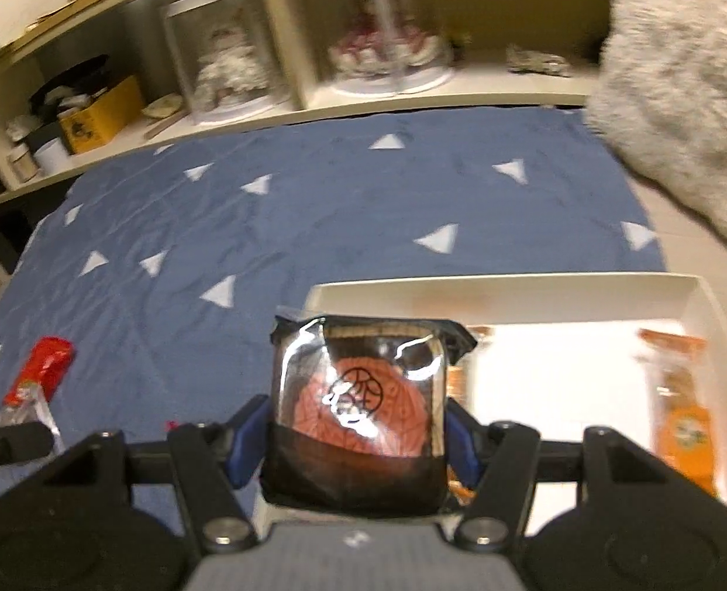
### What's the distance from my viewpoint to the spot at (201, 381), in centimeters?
34.9cm

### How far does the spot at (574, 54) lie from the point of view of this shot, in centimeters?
63.2cm

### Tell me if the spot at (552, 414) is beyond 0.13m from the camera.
Yes

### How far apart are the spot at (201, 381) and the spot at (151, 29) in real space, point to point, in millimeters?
826mm

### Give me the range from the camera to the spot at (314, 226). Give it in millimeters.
441mm

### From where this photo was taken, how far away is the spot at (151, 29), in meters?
0.735m

